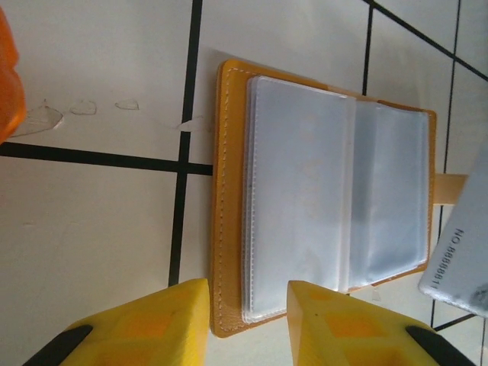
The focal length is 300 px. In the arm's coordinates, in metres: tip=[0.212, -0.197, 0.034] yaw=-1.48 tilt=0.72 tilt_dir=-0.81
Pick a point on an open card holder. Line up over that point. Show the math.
Open card holder: pixel (229, 191)
Going straight down, the gripper lands at: (212, 274)
Gap right in the image ≈ 0.007 m
Gap up in the image ≈ 0.031 m
Image right, in the arm's axes = (cos(yaw), sin(yaw)) = (cos(-1.48), sin(-1.48)) = (0.091, -0.996)
Image up, in the arm's axes = (-sin(yaw), cos(yaw)) = (0.996, 0.091)
Move = gap right × image right + gap up × image up = 0.007 × (0.091, -0.996) + 0.031 × (0.996, 0.091) = (0.032, -0.004) m
Target = tip + move = (0.212, -0.197) + (0.032, -0.004) = (0.244, -0.201) m
Length of the move = √(0.032² + (-0.004)²) = 0.032 m
Lined up before the move (within 0.02 m)? 0.032 ≥ 0.02, so no
